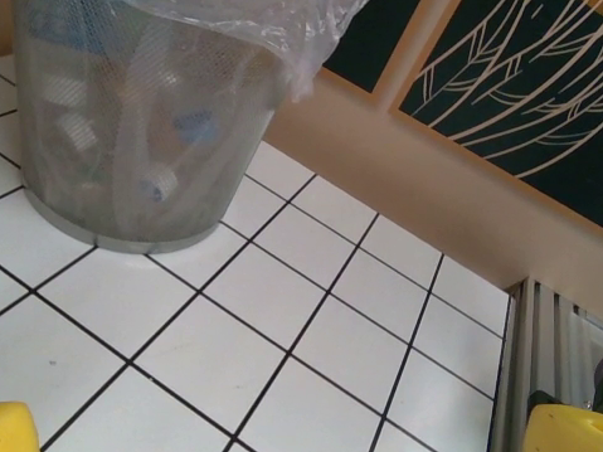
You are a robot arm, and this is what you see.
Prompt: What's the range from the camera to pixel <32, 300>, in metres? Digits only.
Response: 0.383

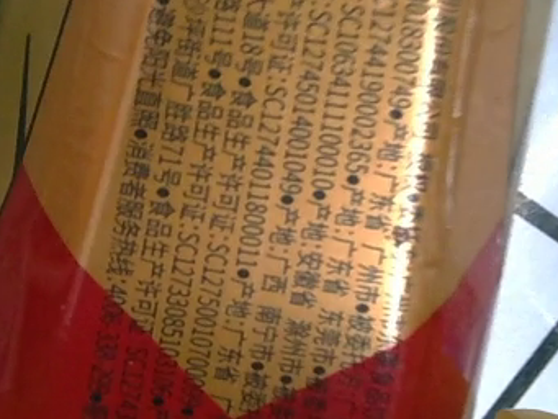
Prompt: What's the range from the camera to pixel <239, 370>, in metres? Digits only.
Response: 0.063

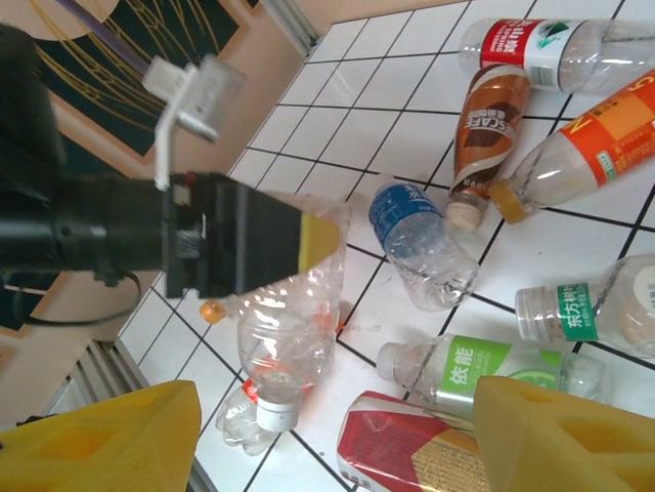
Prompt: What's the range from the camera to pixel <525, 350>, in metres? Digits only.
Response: 0.272

